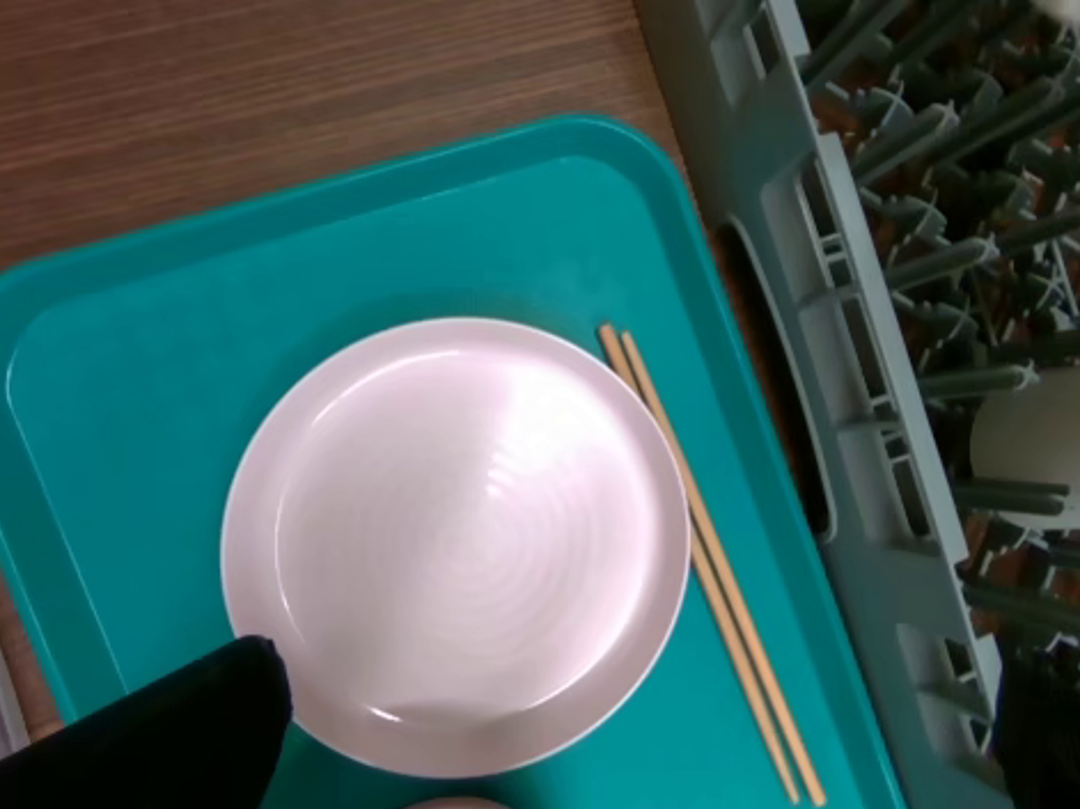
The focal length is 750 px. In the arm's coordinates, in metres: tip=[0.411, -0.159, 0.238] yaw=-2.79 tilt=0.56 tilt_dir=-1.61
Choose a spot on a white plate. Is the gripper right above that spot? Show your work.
White plate: pixel (455, 553)
Going straight down, the gripper lands at: (514, 524)
Error right in the image ≈ -0.025 m
Error up in the image ≈ -0.012 m
Image right, in the arm's axes = (cos(yaw), sin(yaw)) = (cos(-2.79), sin(-2.79)) = (-0.939, -0.344)
Image up, in the arm's axes = (-sin(yaw), cos(yaw)) = (0.344, -0.939)
Move = error right · image right + error up · image up = -0.025 · (-0.939, -0.344) + (-0.012) · (0.344, -0.939) = (0.019, 0.020) m
Goal = tip + move = (0.411, -0.159) + (0.019, 0.020) = (0.430, -0.139) m
Distance to move = √(0.019² + 0.020²) = 0.028 m
Lined up (within 0.02 m)? 0.028 ≥ 0.02, so no
